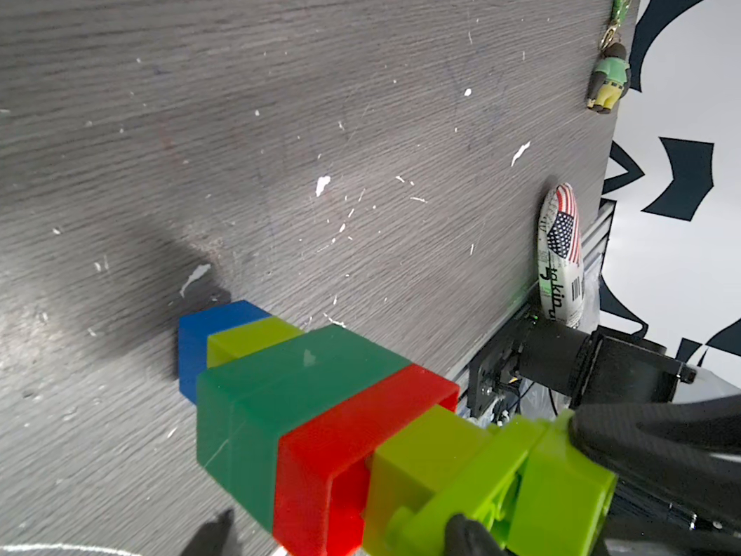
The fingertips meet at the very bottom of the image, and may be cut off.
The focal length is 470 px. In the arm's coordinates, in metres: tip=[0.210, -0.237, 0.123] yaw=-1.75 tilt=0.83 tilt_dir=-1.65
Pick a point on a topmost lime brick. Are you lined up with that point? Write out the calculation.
Topmost lime brick: pixel (567, 498)
Going straight down, the gripper lands at: (99, 354)
Error right in the image: about 0.057 m
Error up in the image: about -0.010 m
Image right, in the arm's axes = (cos(yaw), sin(yaw)) = (cos(-1.75), sin(-1.75)) = (-0.178, -0.984)
Image up, in the arm's axes = (-sin(yaw), cos(yaw)) = (0.984, -0.178)
Move = error right * image right + error up * image up = 0.057 * (-0.178, -0.984) + (-0.010) * (0.984, -0.178) = (-0.020, -0.054) m
Target = tip + move = (0.210, -0.237) + (-0.020, -0.054) = (0.190, -0.291) m
Distance to move = sqrt((-0.020)^2 + (-0.054)^2) = 0.058 m
Lined up (within 0.02 m)? 0.058 >= 0.02, so no
